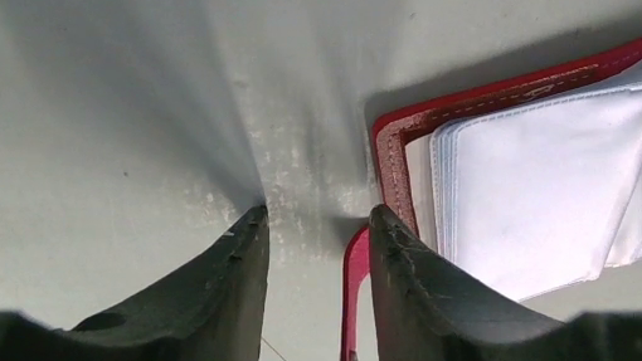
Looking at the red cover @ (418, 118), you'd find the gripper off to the left in this shot.
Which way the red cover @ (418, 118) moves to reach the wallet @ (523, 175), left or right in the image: right.
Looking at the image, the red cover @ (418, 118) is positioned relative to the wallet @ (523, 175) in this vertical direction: up.
